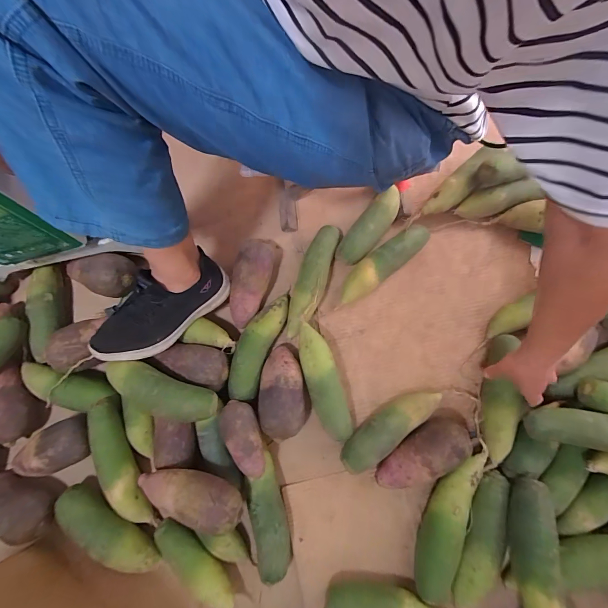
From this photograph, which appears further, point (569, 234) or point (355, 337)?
point (355, 337)

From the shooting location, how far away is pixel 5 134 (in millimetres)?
293

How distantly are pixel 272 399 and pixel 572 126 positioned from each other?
466 millimetres

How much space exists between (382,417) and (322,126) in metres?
0.44

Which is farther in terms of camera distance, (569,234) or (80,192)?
(80,192)

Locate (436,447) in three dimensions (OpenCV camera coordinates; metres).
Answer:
(0.203, 0.219, 0.498)

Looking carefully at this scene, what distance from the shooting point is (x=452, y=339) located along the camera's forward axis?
23.66 inches

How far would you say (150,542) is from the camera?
511mm

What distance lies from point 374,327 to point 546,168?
42.9cm

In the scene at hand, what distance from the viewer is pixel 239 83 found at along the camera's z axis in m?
0.27

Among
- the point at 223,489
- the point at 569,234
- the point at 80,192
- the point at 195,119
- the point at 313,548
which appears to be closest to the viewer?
the point at 569,234

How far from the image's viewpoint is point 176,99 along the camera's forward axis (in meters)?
0.28

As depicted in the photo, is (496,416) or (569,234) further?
(496,416)

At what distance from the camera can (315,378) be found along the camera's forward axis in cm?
53.0

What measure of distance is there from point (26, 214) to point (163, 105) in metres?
0.31

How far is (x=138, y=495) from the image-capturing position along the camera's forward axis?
524 mm

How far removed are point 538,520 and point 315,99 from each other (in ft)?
1.96

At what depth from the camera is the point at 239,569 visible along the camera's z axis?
1.725 ft

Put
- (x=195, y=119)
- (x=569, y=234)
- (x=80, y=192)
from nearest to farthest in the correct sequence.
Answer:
(x=569, y=234), (x=195, y=119), (x=80, y=192)

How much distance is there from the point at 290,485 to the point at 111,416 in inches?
12.38

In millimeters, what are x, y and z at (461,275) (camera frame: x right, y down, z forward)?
(305, -56, 631)

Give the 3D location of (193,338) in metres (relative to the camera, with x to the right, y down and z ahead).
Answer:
(-0.194, 0.061, 0.573)

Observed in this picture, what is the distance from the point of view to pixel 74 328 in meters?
0.56
